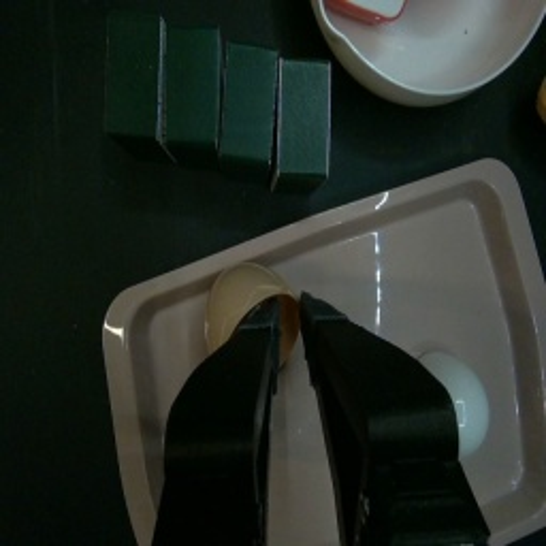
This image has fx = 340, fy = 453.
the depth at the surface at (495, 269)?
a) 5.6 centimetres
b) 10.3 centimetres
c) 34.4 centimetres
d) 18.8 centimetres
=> d
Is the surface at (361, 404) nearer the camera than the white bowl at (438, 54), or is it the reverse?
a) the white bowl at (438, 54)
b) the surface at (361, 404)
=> b
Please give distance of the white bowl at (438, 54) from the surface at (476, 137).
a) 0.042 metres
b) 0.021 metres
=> a
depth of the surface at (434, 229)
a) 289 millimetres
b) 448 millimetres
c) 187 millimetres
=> c
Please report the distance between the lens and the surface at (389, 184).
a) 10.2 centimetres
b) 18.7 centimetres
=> b
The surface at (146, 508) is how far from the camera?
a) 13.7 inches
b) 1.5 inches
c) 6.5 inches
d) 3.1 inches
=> c
